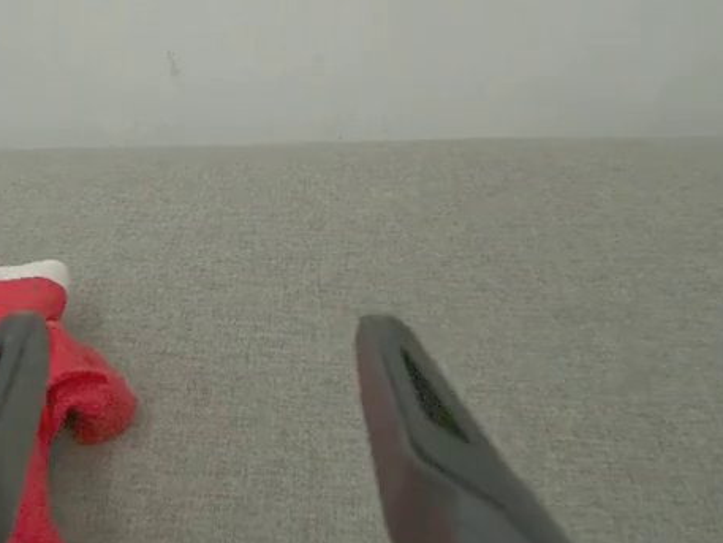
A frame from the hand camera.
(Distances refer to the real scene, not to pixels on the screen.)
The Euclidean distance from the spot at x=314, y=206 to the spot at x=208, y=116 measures 245 mm.
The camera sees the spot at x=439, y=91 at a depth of 575 mm.
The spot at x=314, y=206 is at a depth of 374 mm.
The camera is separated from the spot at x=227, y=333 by 294 mm.
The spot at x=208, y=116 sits 583 mm from the camera.
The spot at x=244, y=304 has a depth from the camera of 307 mm.
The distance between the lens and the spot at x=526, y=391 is 278 mm.
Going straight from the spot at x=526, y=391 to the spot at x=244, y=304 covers 107 mm.
